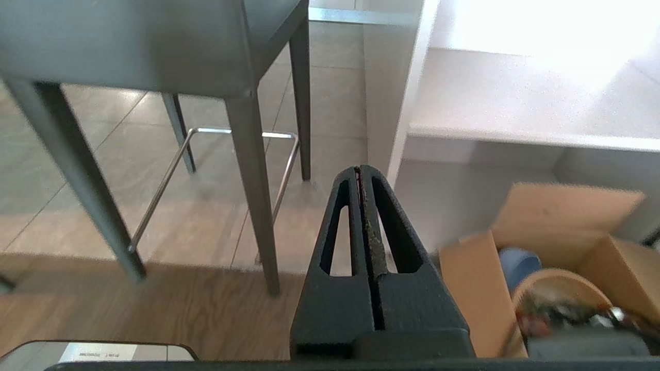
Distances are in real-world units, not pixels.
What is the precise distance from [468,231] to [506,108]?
34.9cm

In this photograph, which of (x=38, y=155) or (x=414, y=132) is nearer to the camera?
(x=414, y=132)

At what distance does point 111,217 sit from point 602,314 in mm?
1028

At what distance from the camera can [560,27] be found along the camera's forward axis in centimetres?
75.3

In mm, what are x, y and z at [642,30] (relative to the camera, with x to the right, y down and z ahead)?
(713, -361, 760)

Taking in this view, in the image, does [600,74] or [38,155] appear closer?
[600,74]

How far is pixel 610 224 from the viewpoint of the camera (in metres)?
0.69

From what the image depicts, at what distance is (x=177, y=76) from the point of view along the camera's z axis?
44.4cm

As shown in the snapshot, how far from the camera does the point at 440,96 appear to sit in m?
0.63

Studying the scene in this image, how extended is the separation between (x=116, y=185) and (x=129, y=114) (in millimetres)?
439

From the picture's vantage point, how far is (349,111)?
1.46m

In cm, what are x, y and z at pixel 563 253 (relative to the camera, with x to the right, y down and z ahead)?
(54.0, 15.5, 76.9)

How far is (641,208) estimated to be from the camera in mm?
748

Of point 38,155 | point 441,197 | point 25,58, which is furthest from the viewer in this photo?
point 38,155

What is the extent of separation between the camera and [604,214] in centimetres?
67.8

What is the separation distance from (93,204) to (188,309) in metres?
0.33

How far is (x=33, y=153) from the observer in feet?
3.86

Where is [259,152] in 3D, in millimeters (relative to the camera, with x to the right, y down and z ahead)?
(-120, -56, 542)

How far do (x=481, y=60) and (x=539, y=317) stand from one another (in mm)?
565

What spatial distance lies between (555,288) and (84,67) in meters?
0.93

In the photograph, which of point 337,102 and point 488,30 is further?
point 337,102

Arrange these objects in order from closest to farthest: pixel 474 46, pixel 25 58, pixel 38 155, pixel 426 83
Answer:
pixel 25 58, pixel 426 83, pixel 474 46, pixel 38 155

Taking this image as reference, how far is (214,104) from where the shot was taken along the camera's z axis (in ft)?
4.77
